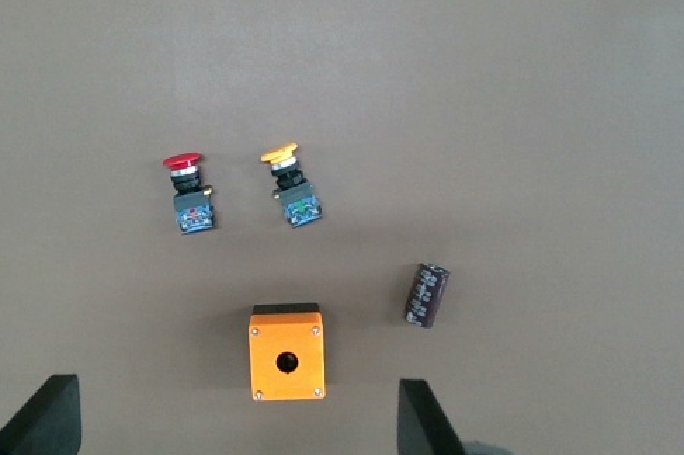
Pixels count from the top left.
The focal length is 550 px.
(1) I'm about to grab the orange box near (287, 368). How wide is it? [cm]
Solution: about 7.1 centimetres
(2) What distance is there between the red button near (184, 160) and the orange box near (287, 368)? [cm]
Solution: about 23.0 centimetres
